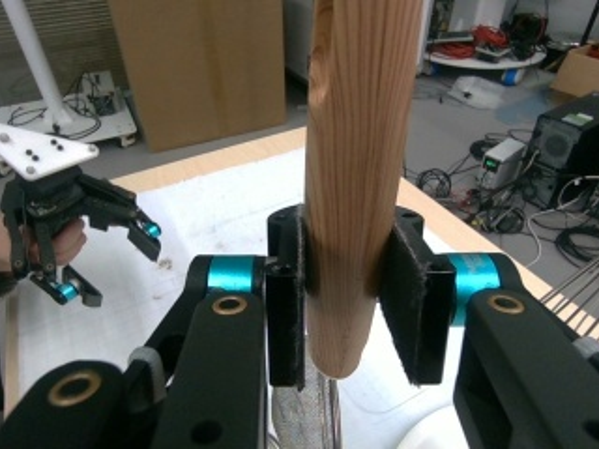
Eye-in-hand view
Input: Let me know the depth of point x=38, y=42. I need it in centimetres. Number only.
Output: 184.9
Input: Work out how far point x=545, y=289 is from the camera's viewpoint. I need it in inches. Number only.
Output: 19.5
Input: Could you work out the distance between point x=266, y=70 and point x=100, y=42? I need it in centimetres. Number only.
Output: 99.7
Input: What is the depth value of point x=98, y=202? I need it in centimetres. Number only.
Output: 39.0
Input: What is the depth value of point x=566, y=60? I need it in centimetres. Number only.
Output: 229.1
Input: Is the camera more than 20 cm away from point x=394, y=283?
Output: no
